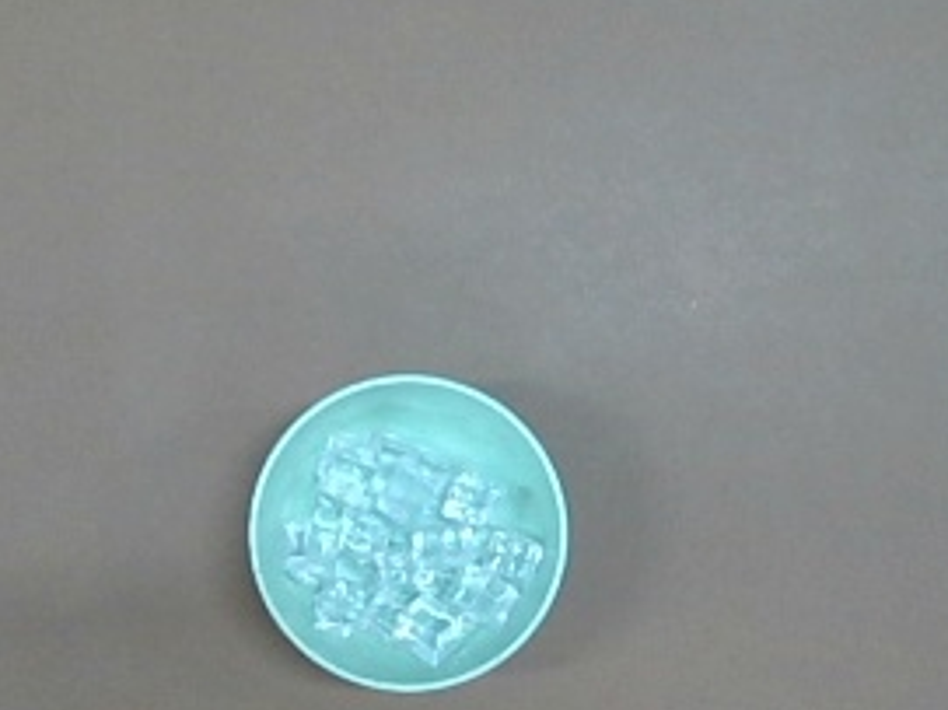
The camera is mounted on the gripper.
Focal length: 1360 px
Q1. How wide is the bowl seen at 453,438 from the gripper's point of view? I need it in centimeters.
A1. That'd be about 13.6cm.

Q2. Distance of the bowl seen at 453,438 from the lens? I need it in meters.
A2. The bowl seen at 453,438 sits about 0.586m away.

